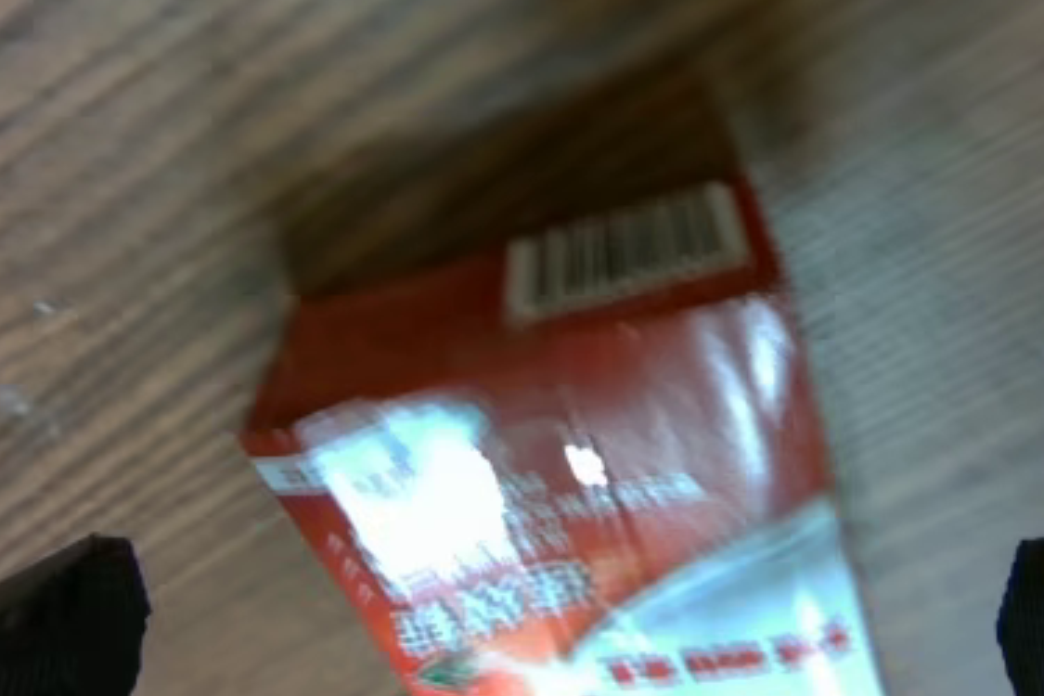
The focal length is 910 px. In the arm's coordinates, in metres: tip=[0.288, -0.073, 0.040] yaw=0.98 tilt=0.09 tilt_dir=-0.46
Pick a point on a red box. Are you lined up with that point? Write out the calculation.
Red box: at (533, 438)
Where the gripper would land: (557, 498)
Error right in the image ≈ -0.002 m
Error up in the image ≈ 0.008 m
Image right, in the arm's axes = (cos(yaw), sin(yaw)) = (cos(0.98), sin(0.98)) = (0.557, 0.830)
Image up, in the arm's axes = (-sin(yaw), cos(yaw)) = (-0.830, 0.557)
Move = error right * image right + error up * image up = -0.002 * (0.557, 0.830) + 0.008 * (-0.830, 0.557) = (-0.008, 0.003) m
Target = tip + move = (0.288, -0.073) + (-0.008, 0.003) = (0.280, -0.070) m
Distance to move = sqrt((-0.008)^2 + 0.003^2) = 0.009 m
Lined up (within 0.02 m)? 0.009 < 0.02, so yes
